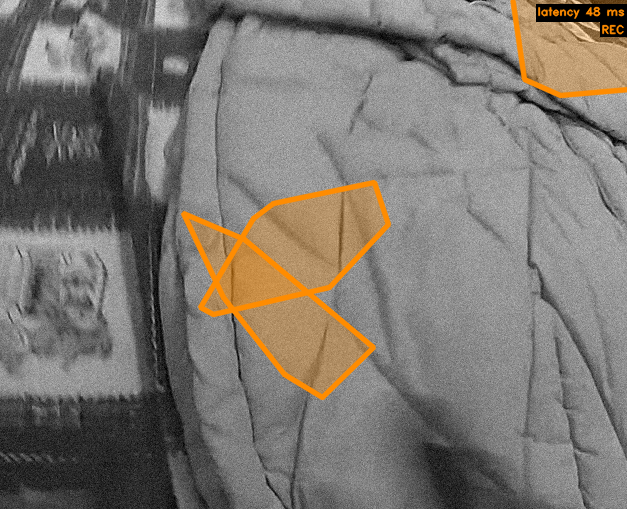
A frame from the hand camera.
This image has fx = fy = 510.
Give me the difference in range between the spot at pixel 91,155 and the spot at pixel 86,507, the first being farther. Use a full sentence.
The depth of the spot at pixel 91,155 exceeds that of the spot at pixel 86,507 by 16.1 cm.
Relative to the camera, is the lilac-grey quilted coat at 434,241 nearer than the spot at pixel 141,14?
yes
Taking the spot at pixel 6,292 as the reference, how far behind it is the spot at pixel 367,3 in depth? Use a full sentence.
The front-to-back separation from the spot at pixel 6,292 back to the spot at pixel 367,3 is 16.5 cm.
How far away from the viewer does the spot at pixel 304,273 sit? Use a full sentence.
The distance between the camera and the spot at pixel 304,273 comes out to 17.3 cm.
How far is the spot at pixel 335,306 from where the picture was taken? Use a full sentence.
From the viewpoint of this photo, the spot at pixel 335,306 is 16.6 cm away.
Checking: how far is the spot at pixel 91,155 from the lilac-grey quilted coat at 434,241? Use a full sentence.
distance from the spot at pixel 91,155 to the lilac-grey quilted coat at 434,241 is roughly 16.4 cm
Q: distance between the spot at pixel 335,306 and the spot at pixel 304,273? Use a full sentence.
The actual distance between the spot at pixel 335,306 and the spot at pixel 304,273 is close to 1.6 cm.
